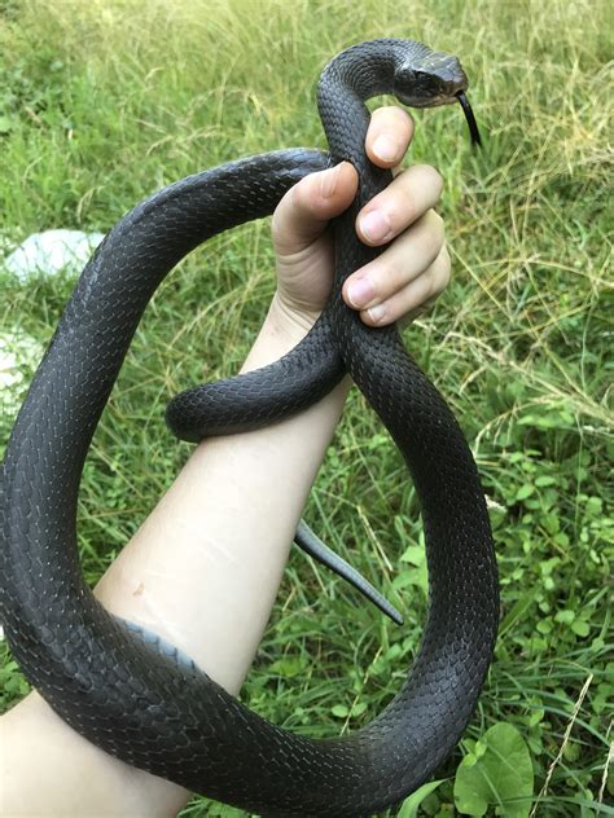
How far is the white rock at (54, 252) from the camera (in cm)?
64.0
